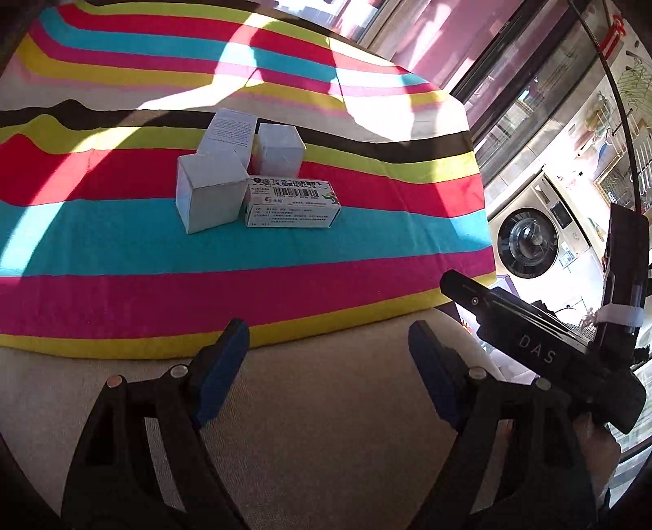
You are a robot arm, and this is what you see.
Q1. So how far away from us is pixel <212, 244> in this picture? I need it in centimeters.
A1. 16.0cm.

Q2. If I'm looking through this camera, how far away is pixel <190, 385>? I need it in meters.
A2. 0.067m.

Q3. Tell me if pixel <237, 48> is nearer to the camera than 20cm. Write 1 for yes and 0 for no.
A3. 0

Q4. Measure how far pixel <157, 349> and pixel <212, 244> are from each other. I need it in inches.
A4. 3.2in.

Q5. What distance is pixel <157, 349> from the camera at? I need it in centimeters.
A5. 10.7cm.

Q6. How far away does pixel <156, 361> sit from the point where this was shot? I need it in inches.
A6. 4.1in.

